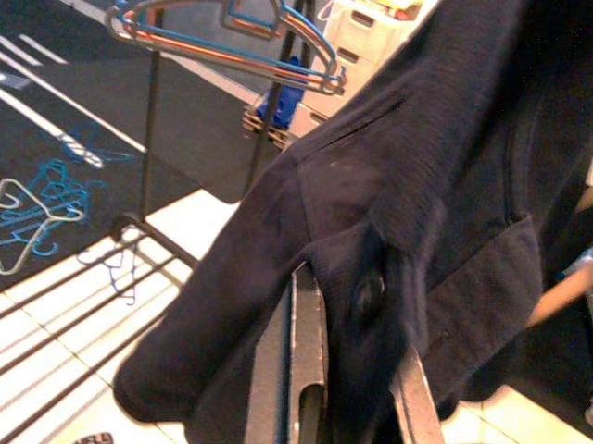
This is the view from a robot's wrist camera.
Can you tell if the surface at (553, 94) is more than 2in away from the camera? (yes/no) yes
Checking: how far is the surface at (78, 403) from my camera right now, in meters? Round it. 0.76m.
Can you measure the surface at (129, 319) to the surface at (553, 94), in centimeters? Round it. Best guess: 97cm.
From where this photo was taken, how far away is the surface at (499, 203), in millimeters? Approximately 102mm.
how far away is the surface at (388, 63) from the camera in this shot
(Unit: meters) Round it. About 0.13m.
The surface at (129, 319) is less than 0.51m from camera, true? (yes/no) no
